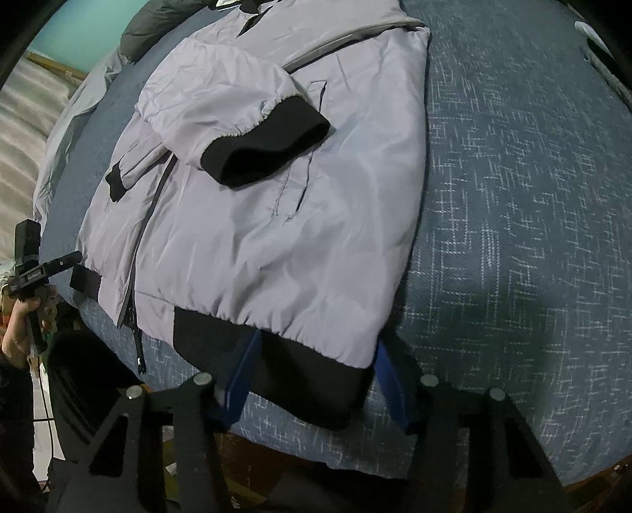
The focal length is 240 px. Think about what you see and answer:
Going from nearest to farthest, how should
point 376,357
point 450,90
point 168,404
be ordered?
point 168,404
point 376,357
point 450,90

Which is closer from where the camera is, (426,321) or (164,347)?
(426,321)

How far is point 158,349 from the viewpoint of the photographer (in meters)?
0.185

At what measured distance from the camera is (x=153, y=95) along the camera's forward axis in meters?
0.264

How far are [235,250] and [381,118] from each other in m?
0.128

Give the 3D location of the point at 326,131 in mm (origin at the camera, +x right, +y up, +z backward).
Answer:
(7, 102, -153)

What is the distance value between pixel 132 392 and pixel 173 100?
1.119 ft

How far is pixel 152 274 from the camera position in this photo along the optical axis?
0.558 ft

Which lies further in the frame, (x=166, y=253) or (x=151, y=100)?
(x=151, y=100)

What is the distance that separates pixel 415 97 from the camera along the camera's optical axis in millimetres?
129

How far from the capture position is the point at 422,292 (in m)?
0.122

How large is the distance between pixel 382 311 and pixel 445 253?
0.174 feet

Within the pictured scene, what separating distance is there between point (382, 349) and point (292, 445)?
0.323 ft

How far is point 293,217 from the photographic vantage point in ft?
0.446

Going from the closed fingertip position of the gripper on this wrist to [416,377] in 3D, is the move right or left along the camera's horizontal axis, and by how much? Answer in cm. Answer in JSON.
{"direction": "right", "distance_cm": 3.5}

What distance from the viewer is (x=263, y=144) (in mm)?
146

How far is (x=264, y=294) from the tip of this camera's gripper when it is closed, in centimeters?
3.9

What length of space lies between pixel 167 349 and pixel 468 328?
23.1 cm

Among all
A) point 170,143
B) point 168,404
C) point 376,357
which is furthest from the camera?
point 170,143

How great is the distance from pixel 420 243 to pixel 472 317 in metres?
0.051

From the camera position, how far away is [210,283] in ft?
0.451

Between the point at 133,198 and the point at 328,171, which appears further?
the point at 133,198

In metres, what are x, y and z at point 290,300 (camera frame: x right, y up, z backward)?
(-0.013, -0.014, -0.124)

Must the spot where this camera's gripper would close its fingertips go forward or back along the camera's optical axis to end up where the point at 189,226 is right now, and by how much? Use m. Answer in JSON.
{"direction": "forward", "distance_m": 0.029}

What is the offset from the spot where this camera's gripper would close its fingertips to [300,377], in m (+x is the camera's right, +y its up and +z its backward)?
(-0.010, -0.020, 0.007)

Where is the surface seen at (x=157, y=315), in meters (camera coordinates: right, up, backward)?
(-0.138, -0.037, -0.175)

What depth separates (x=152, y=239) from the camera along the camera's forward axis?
18.2 centimetres
